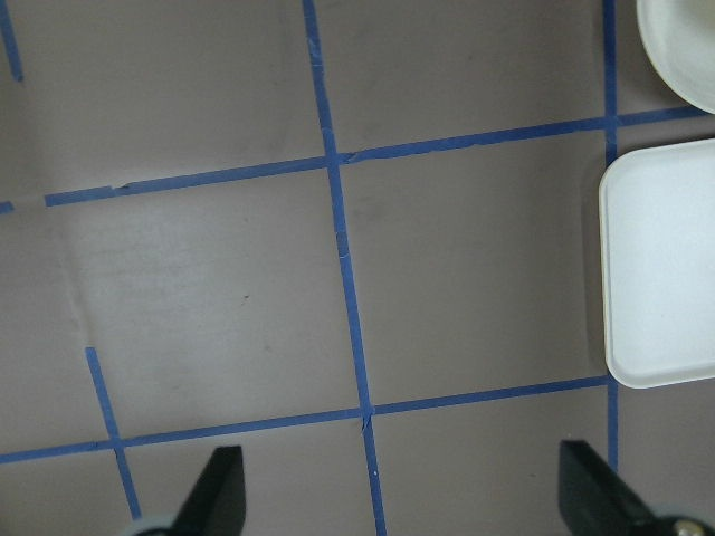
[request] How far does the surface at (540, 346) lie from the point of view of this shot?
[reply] 49.2 cm
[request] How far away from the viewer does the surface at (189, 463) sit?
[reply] 51.9 cm
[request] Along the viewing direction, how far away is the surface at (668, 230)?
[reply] 46.3 cm
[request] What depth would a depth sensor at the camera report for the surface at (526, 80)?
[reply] 43.1 cm
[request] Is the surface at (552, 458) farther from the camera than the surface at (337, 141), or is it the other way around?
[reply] the surface at (552, 458)
